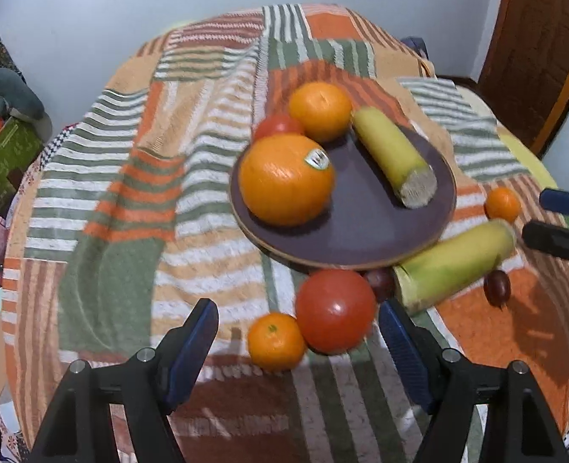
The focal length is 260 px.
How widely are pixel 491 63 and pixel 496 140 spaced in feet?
6.44

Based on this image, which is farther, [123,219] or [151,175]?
[151,175]

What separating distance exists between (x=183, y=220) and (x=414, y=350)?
0.634ft

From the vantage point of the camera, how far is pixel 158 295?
163mm

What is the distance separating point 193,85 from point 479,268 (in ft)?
1.42

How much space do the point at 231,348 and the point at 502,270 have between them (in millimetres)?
198

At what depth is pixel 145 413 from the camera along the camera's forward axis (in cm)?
4.8

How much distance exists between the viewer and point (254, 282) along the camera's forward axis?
172mm

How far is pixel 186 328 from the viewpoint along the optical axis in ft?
0.29

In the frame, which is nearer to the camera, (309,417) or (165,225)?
(309,417)

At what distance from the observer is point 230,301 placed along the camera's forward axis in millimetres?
166

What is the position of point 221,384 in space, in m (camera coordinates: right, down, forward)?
(-0.038, 0.089, 0.131)

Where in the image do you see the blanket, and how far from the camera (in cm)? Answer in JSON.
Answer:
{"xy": [120, 214], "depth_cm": 21.2}

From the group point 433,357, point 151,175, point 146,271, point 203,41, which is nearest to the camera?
point 433,357

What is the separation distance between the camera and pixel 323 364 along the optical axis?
5.35 inches

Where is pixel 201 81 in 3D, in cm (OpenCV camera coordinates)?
(-13.6, -23.9, 35.6)

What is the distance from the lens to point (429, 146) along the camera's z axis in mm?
214

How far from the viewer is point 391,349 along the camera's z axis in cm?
9.1
